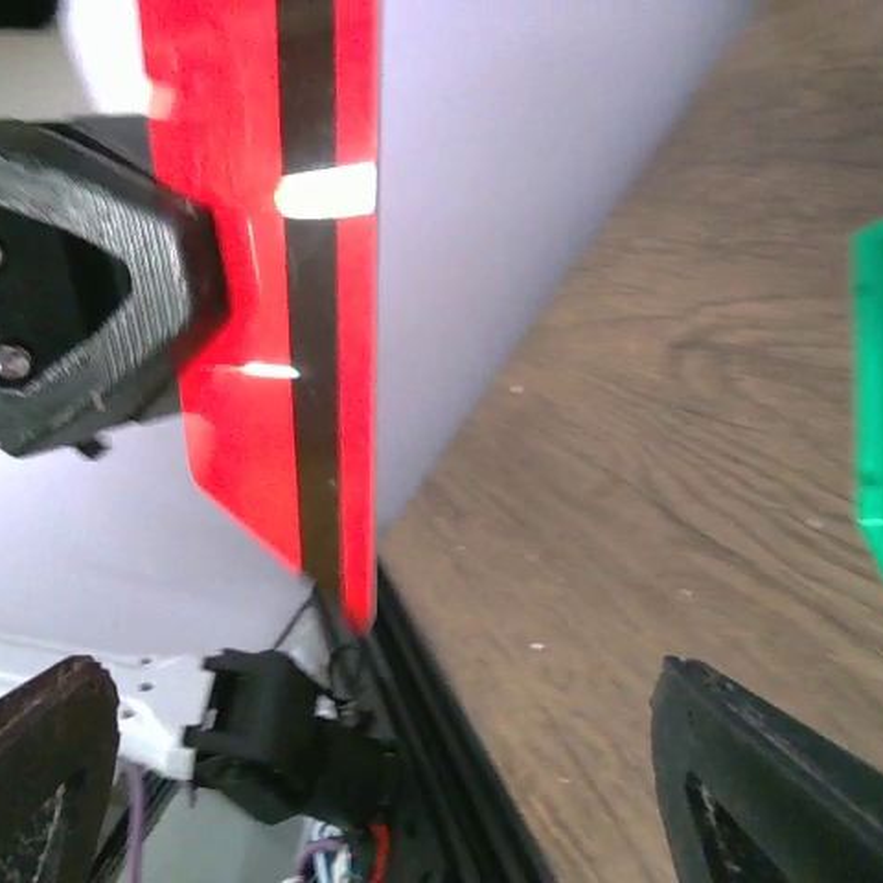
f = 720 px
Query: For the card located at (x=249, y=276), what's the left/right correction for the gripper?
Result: 19 mm to the left.
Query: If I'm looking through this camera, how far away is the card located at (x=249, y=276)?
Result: About 99 mm.
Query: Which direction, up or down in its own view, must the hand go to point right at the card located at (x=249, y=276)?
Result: Up.
